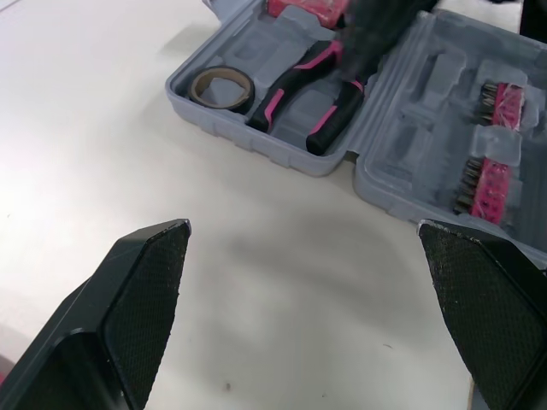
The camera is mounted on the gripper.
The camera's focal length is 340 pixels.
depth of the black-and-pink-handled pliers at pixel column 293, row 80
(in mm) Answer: Roughly 225 mm.
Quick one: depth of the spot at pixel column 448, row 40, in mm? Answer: Roughly 270 mm.
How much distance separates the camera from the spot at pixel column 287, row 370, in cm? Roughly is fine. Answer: Roughly 15 cm.
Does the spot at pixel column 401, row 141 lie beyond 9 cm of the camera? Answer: Yep.
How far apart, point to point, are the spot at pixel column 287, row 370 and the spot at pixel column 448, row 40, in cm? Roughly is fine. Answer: Roughly 27 cm.
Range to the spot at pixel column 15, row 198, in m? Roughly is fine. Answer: Roughly 0.19 m.
